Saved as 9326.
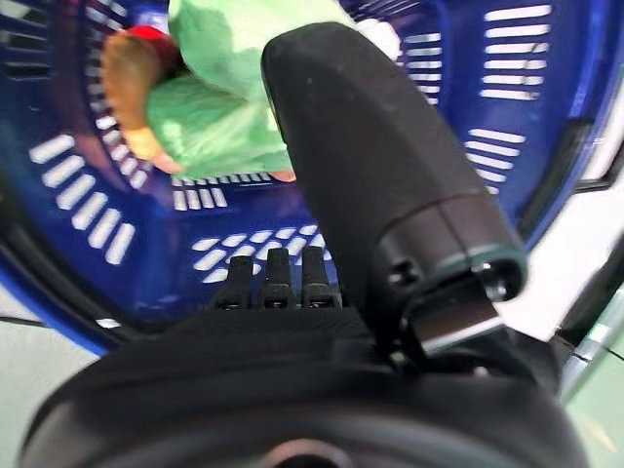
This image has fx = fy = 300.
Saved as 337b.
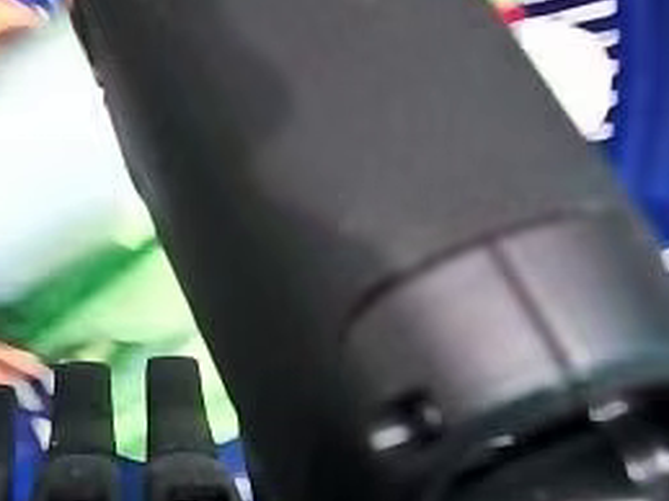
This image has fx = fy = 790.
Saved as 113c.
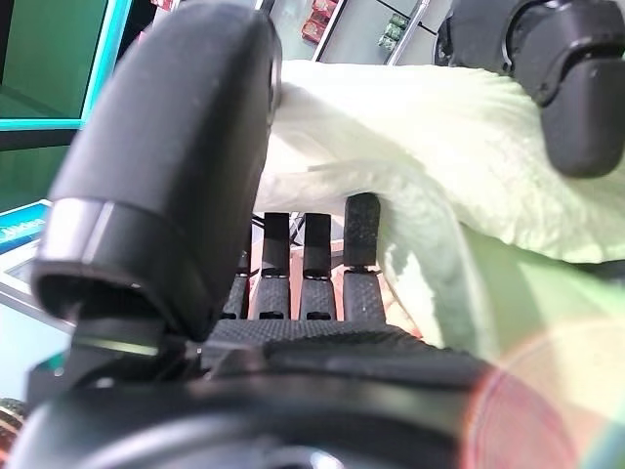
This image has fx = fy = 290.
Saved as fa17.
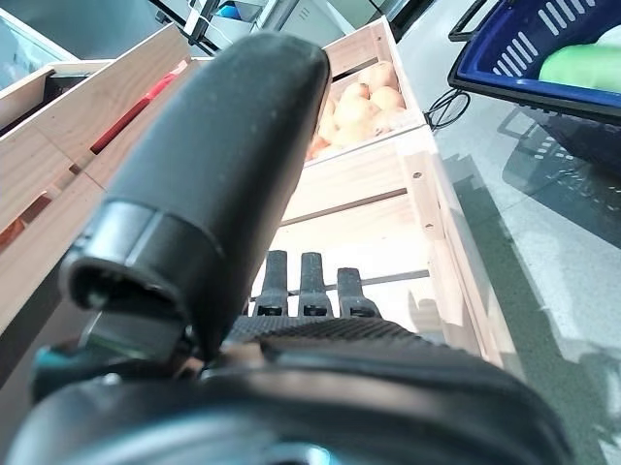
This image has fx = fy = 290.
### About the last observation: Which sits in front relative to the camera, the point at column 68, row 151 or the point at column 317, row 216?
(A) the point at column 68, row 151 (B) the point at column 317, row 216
A

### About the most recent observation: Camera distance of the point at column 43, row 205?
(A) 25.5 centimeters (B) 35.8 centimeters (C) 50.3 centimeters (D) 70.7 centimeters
A

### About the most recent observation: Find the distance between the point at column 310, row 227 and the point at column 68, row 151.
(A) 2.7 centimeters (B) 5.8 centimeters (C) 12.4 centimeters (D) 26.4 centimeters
D

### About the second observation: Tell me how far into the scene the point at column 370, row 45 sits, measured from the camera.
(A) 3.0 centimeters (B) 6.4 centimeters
B

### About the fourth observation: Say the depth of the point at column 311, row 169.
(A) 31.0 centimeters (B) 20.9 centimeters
A

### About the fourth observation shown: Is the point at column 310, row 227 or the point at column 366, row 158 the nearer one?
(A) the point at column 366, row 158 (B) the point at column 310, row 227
A

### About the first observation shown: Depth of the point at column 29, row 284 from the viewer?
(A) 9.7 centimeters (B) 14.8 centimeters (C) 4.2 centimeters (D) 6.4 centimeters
B

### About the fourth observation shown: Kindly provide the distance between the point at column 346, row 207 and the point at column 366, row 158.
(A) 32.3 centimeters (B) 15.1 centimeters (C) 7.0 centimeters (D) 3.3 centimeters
C

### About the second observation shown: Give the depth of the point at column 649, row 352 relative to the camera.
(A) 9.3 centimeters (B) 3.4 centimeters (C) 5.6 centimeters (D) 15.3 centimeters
C

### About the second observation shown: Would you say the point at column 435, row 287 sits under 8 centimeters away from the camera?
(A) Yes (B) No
A

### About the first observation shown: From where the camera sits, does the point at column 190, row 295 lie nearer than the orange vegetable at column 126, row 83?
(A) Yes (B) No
A

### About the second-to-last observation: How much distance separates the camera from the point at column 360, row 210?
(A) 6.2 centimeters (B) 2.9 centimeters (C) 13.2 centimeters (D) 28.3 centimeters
C

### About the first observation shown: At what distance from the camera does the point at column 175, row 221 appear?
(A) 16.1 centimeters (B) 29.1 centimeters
B

